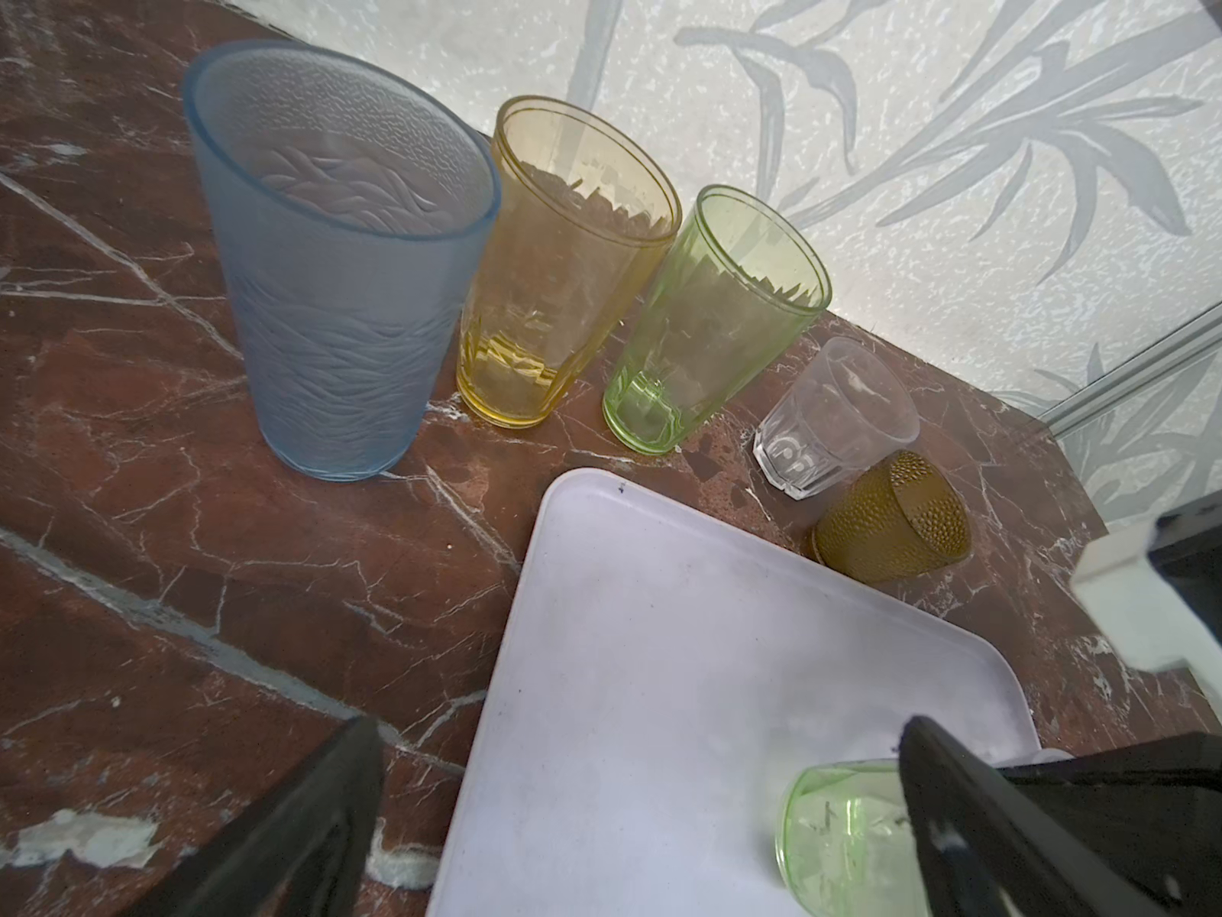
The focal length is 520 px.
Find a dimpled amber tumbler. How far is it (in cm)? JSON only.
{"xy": [894, 529], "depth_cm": 31.2}
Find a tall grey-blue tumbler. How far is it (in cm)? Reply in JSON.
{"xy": [350, 179], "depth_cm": 19.9}
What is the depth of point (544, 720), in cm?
22.5
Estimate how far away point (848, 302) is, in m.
0.639
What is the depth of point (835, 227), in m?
0.566
